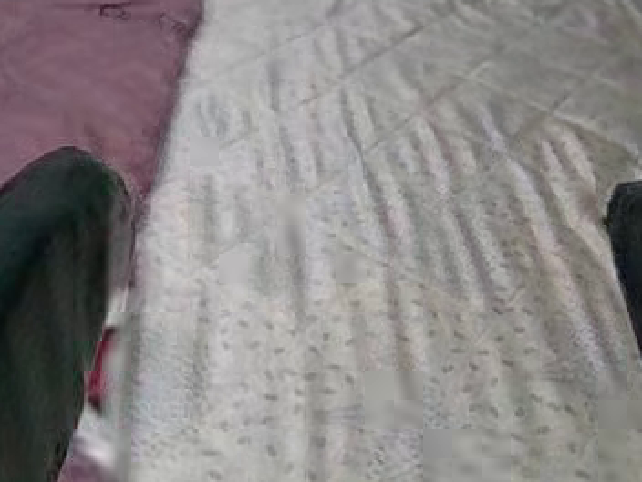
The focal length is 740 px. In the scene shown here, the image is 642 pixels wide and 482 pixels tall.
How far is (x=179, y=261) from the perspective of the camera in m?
0.573

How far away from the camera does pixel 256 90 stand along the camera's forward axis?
73.8 centimetres

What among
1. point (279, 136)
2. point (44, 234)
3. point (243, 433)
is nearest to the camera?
point (44, 234)

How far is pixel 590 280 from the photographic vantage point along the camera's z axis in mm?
586

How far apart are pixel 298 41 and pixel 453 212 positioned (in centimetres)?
30.2

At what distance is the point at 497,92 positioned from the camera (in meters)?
0.765

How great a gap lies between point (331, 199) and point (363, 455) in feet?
0.750

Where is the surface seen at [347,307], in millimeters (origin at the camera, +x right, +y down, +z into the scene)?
(19, 48, 553)

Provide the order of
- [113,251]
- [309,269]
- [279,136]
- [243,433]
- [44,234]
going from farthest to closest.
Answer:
1. [279,136]
2. [309,269]
3. [243,433]
4. [113,251]
5. [44,234]

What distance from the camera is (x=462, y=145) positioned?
694 millimetres

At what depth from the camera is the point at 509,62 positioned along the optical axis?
2.644 ft

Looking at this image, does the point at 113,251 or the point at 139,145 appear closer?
the point at 113,251

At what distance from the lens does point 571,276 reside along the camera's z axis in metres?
0.586

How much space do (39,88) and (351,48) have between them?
330mm

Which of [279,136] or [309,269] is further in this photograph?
[279,136]

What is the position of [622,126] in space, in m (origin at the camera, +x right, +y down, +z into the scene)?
(0.298, -0.113, 0.735)

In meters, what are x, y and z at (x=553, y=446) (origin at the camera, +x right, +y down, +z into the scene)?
(0.145, 0.127, 0.485)

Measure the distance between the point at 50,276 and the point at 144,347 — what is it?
0.460 metres

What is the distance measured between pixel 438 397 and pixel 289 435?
10.2cm

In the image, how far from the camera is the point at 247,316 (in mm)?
541

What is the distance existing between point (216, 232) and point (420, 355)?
18.7cm

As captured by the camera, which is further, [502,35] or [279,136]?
[502,35]

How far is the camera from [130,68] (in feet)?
2.329
